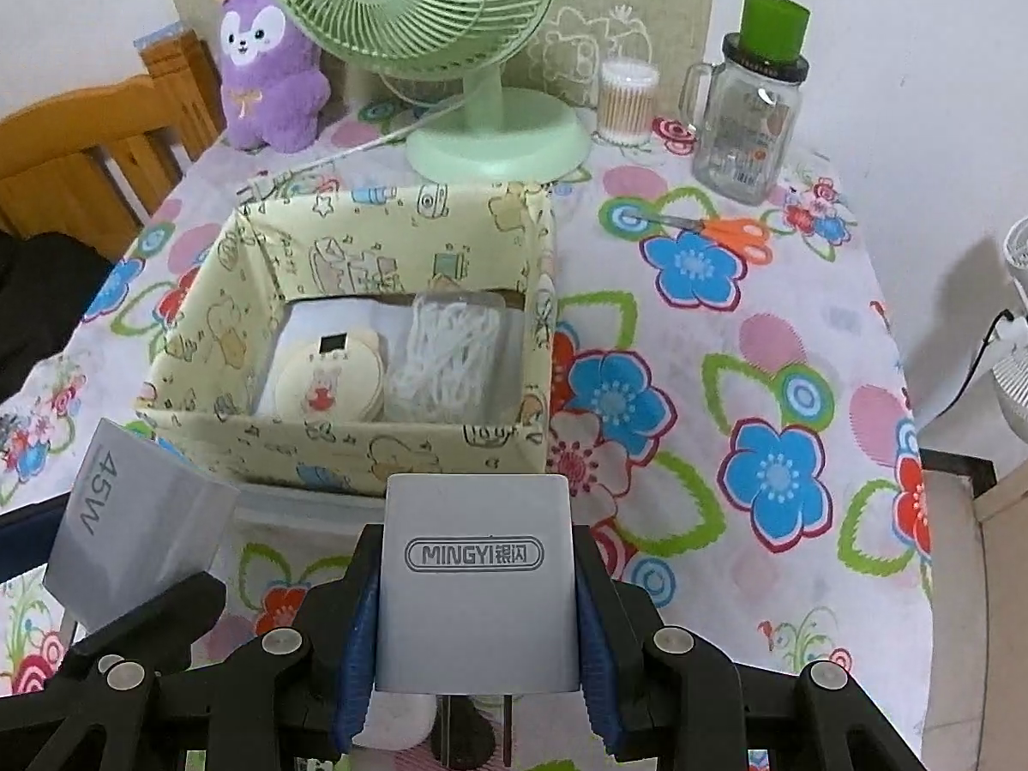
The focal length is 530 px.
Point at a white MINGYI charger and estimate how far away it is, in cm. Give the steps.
Position in the image: (478, 583)
Endpoints: (380, 585), (574, 585)
Size in the image = 574 - 380 = 194 px
Actual size ≈ 3.7 cm
Depth = focal length * actual size / size in the image = 530 * 3.7 / 194 = 10.1 cm
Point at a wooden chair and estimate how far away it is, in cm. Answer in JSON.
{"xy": [68, 165], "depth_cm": 61.0}
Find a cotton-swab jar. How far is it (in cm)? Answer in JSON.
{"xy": [625, 99], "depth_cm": 40.5}
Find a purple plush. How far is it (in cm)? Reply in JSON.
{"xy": [266, 69], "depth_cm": 41.2}
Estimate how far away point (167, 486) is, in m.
0.116
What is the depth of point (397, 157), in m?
0.463
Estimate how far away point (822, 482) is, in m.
0.272
